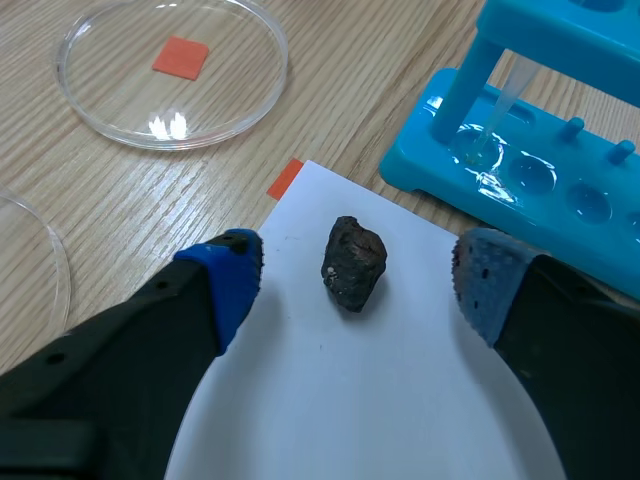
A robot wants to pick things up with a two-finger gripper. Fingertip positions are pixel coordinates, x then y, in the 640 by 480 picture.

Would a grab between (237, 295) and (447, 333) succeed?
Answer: No

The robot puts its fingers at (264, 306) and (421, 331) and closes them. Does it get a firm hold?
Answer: No

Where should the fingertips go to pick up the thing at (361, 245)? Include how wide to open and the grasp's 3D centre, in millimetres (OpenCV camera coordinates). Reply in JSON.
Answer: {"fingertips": [[287, 250], [406, 288]], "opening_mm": 40, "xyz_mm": [8, 7, 127]}

